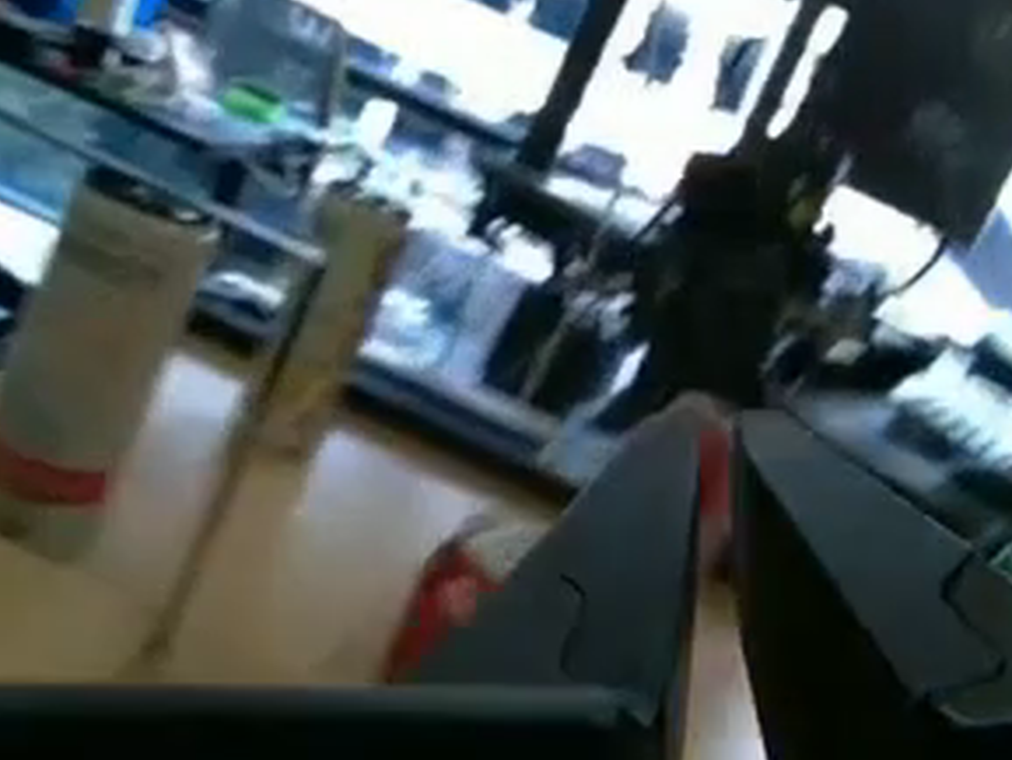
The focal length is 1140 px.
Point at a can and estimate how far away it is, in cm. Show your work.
Pixel: (134, 250)
Edge pixels: (14, 333), (153, 391)
Apparent size = √((153 − 14)² + (391 − 333)²) = 151 px
True size ≈ 5.5 cm
Distance = focal length × true size ÷ apparent size = 1140 × 5.5 ÷ 151 = 41.5 cm
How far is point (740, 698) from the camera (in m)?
0.609
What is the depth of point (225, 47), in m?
3.423
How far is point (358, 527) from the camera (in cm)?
61.0
